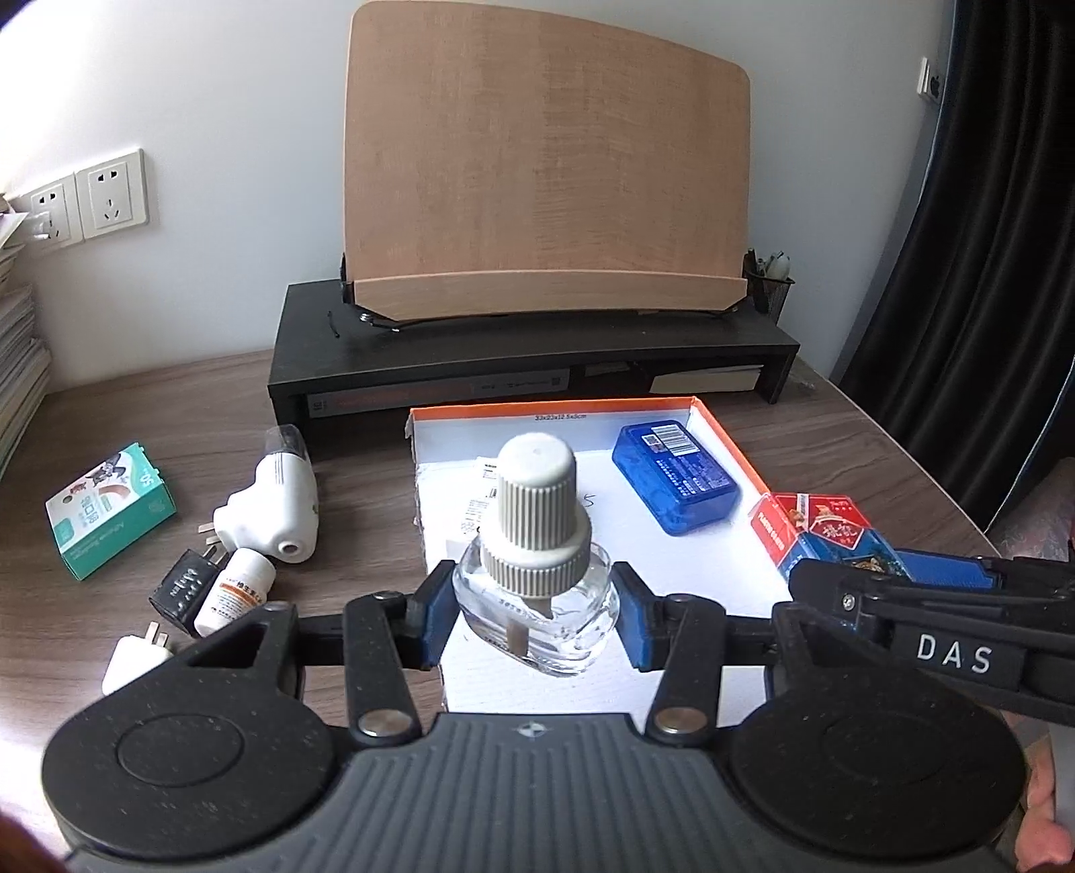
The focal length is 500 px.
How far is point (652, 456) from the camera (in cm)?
35.8
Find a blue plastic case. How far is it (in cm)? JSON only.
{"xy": [676, 477], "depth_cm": 34.3}
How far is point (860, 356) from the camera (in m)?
0.795
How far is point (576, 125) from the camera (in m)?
0.357
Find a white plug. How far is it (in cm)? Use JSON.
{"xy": [135, 661], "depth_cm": 18.8}
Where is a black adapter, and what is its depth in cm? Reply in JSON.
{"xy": [185, 591], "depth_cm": 23.7}
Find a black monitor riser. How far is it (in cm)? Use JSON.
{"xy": [538, 349], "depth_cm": 37.7}
